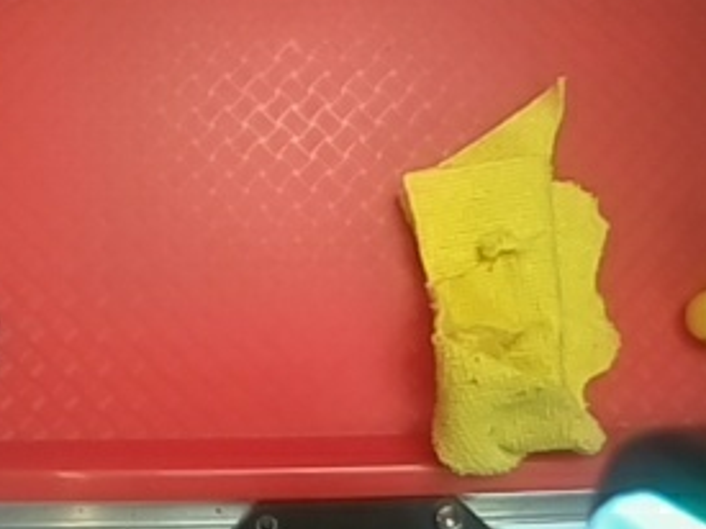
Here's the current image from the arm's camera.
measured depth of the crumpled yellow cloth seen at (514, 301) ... 28.4 centimeters
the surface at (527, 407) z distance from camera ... 27.8 centimeters
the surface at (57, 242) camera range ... 28.9 centimeters
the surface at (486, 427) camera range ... 27.4 centimeters
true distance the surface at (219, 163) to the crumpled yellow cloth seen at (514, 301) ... 11.2 centimeters
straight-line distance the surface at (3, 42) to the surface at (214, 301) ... 12.0 centimeters
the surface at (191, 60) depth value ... 29.8 centimeters
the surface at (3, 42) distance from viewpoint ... 29.3 centimeters
